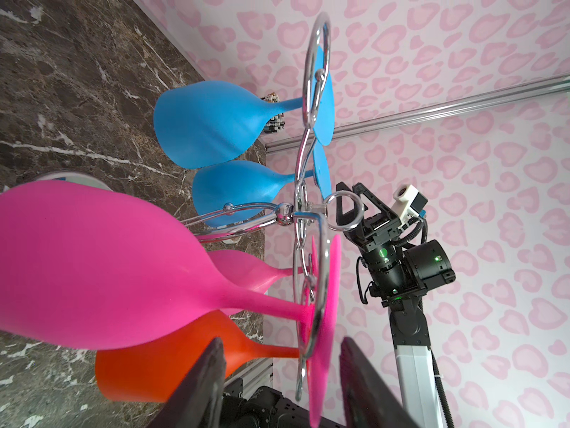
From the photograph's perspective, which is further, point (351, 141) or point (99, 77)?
point (351, 141)

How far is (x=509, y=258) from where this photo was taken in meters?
0.690

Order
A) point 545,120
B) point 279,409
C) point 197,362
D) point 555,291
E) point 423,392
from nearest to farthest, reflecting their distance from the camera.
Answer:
point 197,362 < point 423,392 < point 279,409 < point 555,291 < point 545,120

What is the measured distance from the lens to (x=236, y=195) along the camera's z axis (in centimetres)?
30.5

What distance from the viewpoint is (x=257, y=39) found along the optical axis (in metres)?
0.564

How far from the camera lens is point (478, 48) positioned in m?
0.610

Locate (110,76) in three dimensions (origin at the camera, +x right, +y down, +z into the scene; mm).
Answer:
(-284, -209, 384)

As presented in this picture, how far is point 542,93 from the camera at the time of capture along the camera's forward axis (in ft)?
2.326

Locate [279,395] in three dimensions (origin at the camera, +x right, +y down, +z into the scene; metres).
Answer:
(-0.012, 0.370, 0.522)

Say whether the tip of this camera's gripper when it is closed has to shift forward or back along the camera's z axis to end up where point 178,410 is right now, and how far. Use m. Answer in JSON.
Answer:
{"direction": "back", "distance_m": 0.033}

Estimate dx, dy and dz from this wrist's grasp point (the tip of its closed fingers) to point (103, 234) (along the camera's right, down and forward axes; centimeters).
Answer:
(-8.4, -4.2, 1.9)

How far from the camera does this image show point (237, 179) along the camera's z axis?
31.0cm

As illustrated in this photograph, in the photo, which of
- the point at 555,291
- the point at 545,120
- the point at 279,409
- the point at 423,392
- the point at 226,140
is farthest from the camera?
the point at 545,120

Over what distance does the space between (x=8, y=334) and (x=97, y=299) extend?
273 millimetres

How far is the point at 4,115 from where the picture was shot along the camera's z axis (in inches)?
10.41

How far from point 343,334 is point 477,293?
15.94 inches

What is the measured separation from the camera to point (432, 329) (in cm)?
71.9

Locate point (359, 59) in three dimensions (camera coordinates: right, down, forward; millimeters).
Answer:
(194, -376, 629)

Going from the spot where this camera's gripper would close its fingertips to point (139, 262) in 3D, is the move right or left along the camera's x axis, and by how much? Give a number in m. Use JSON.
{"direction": "left", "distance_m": 0.068}

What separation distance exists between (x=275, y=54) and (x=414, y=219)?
49.1cm

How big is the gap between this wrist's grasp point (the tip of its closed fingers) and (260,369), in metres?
0.786

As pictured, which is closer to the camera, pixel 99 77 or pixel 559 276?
pixel 99 77

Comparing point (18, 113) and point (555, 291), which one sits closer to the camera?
point (18, 113)

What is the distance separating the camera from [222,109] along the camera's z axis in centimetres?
22.5

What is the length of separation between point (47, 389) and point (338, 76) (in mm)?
812

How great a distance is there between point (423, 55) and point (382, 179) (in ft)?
1.145

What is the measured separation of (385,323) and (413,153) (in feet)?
1.745
